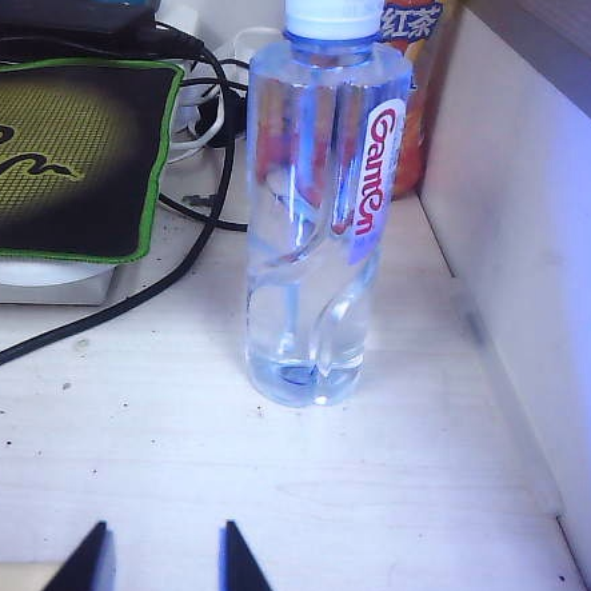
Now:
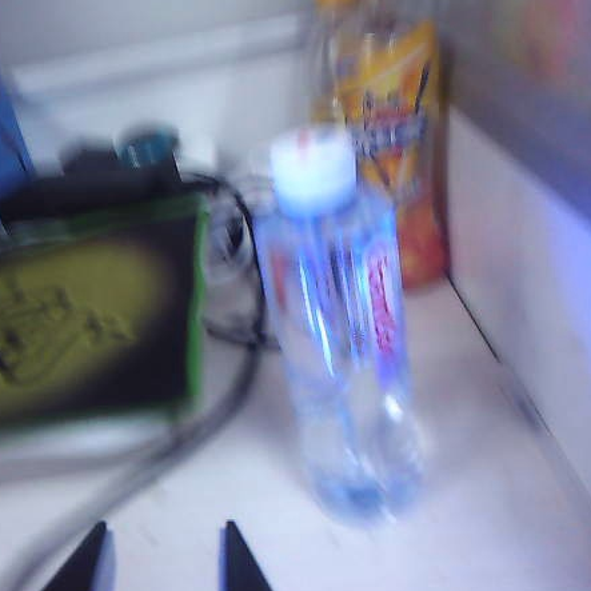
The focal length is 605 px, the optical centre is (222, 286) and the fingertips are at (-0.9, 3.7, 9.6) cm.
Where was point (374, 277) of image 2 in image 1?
[375, 139]
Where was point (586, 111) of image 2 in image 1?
out of view
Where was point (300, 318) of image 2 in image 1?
[280, 177]
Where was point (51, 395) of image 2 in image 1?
out of view
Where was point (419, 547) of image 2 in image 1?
[344, 434]
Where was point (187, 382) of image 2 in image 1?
[138, 236]
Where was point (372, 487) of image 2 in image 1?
[310, 367]
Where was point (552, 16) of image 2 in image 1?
out of view
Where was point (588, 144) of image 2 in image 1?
out of view
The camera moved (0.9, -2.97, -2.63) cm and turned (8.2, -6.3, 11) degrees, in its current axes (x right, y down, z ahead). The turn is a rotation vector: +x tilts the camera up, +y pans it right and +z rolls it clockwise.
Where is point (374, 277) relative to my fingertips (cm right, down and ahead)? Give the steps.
Match in image 1: (375, 139)
Lens distortion: small
With the camera's turn undone = (375, 139) rotated by (-8.2, 6.3, -11) degrees = (419, 192)
Disparity in y = 192 - 277 = -85 px
Pixels from centre = 192 - 286 = -94 px
Depth = (focal length * move down - pixels from centre * move ahead) / disparity = (605 * (-2.97) - (-94) * (-2.63)) / (-85) = (-1796.85 - 247.22) / (-85) = -2044.07 / (-85) = 24.0 cm
Right of the camera = (x - centre x) * depth / focal length = (374 - 222) * 24.0 / 605 = 6.0 cm
Down from the camera = (y - centre y) * depth / focal length = (277 - 286) * 24.0 / 605 = -0.4 cm
Offset = (right, down, depth) - fingertips = (6.0, -0.4, 24.0) - (-0.9, 3.7, 9.6) = (6.9, -4.1, 14.4) cm
Between the fingers? no
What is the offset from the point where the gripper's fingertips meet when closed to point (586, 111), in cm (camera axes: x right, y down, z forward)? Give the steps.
Match in image 1: out of view, so can't triangulate
Estimated depth ≈ 23.5 cm
Right of the camera ≈ 14.0 cm
Down from the camera ≈ -6.7 cm
Offset = (right, down, depth) - fingertips = (14.0, -6.7, 23.5) - (-0.9, 3.7, 9.6) = (14.9, -10.4, 13.9) cm
Between the fingers? no
